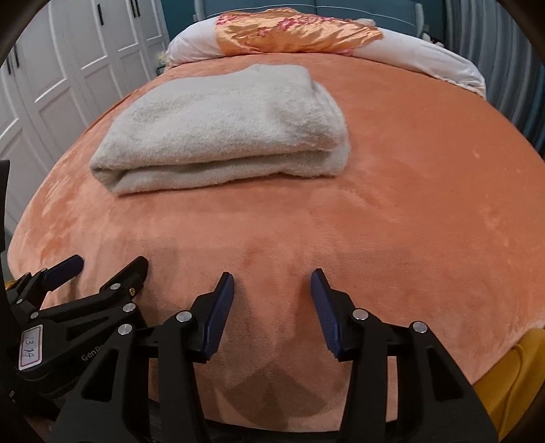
Query: Which of the two, the spot at pixel (108, 262) or the spot at pixel (305, 64), is further from the camera? Format: JSON
Result: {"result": "spot at pixel (305, 64)"}
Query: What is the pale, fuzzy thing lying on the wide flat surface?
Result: A folded piece of soft fabric
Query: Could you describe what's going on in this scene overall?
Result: A black two-fingered gripper is held over a wide surface covered in orange-pink fabric, with a folded pale grey cloth resting on it. Behind that is a white bundle with an orange patterned section, and white panelled doors stand to the left. Some yellow fabric shows at the lower right, and a grey-blue curtain-like drape hangs at the upper right.
Query: Tell me which of the spot at pixel (241, 362) and the spot at pixel (259, 91) sits nearer to the lens. Format: JSON
Result: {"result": "spot at pixel (241, 362)"}
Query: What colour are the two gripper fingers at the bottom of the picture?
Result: The gripper fingers are black.
